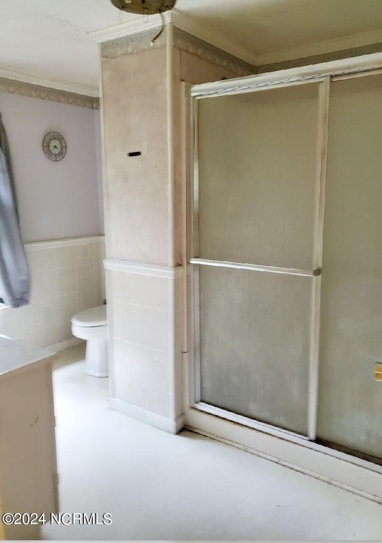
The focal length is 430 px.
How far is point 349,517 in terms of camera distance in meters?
1.83

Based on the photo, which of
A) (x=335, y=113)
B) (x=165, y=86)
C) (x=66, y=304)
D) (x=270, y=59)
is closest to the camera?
(x=335, y=113)

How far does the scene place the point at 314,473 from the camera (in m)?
2.10

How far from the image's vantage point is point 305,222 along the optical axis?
2.02m

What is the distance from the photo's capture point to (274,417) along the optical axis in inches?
88.8

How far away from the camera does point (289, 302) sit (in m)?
2.12

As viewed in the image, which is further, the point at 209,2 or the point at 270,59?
the point at 270,59

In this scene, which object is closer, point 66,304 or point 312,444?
point 312,444

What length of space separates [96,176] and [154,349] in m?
2.08

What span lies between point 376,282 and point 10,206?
2530 mm

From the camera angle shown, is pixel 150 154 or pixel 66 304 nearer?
pixel 150 154

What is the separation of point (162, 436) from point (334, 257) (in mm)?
1386

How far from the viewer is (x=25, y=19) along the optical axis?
7.22ft

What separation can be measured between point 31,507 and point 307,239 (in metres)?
1.59

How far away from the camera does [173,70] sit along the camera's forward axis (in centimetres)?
220

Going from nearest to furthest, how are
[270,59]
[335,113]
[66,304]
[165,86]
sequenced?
[335,113]
[165,86]
[270,59]
[66,304]

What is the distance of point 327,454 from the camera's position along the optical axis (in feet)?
6.75

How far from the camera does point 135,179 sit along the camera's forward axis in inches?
95.1

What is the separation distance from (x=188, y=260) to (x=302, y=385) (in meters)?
0.89

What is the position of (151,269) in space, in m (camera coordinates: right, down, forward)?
(-0.22, -0.01, 2.41)

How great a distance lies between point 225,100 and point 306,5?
22.8 inches

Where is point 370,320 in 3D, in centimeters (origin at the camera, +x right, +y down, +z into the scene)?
(79, 21, 190)

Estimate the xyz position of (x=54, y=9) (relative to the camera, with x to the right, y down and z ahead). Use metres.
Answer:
(-0.67, -1.27, 2.09)
